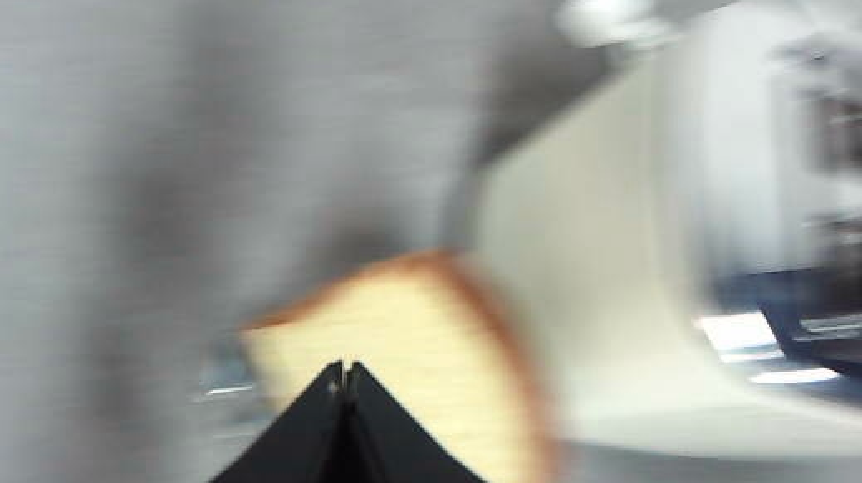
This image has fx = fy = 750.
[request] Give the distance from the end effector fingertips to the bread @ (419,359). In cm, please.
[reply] I estimate 13.5 cm.
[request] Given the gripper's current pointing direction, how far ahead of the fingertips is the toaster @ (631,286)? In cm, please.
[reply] 11.7 cm.
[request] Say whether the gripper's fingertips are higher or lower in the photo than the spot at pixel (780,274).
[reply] In the photo, the gripper's fingertips appear lower than the spot at pixel (780,274).
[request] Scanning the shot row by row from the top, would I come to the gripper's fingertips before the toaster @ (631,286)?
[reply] No.
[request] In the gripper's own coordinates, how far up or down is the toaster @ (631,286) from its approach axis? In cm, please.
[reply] It's 3.3 cm down in the gripper's frame.
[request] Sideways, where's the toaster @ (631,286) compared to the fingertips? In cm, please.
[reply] 9.6 cm right, more or less.
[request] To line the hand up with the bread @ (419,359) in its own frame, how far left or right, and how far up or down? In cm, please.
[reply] Move the gripper 2.6 cm right and 6.2 cm down.
